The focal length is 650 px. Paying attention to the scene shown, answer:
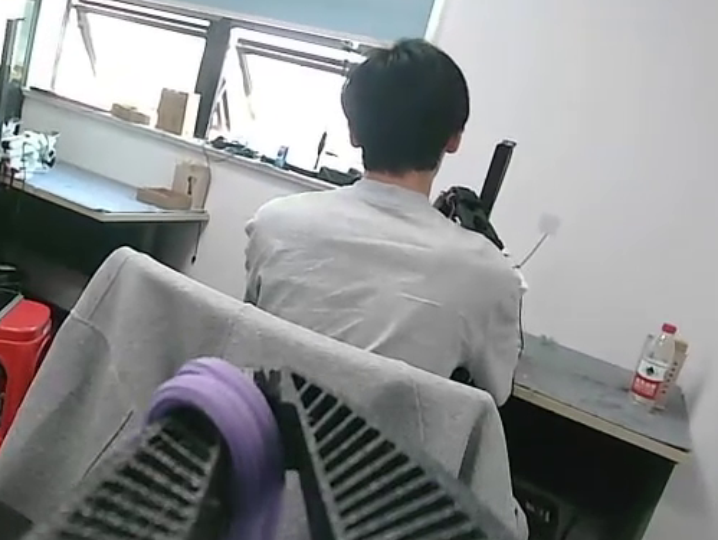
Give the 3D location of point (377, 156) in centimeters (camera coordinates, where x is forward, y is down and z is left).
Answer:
(104.1, -18.2, -3.0)

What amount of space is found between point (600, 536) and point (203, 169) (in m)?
1.774

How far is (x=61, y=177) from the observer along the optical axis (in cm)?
241.3

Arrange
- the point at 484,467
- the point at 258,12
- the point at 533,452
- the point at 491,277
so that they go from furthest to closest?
1. the point at 258,12
2. the point at 533,452
3. the point at 491,277
4. the point at 484,467

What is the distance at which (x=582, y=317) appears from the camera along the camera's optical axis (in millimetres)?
1857

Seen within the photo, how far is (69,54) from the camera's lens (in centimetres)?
276.7

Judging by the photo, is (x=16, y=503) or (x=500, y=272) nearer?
(x=16, y=503)

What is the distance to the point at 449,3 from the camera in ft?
6.511

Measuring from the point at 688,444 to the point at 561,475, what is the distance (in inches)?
14.51

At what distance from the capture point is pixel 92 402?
0.740 metres

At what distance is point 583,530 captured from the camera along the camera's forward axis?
5.796 feet

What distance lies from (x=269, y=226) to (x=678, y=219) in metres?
1.215

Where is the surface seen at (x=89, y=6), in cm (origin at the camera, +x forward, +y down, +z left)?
(269.4, -112.0, 114.2)

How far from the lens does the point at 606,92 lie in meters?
1.826

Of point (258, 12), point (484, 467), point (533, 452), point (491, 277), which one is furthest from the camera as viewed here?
point (258, 12)

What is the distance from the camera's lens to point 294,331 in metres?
0.680

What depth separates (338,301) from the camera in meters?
0.932

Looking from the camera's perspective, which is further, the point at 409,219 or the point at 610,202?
the point at 610,202

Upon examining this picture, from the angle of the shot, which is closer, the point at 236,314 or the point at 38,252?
the point at 236,314

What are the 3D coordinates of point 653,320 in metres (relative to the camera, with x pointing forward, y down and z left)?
(1.781, 0.132, -0.775)

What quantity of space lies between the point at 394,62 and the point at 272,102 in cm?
144.4

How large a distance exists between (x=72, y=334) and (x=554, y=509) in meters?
1.405

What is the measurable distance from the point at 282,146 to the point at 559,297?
110.2cm
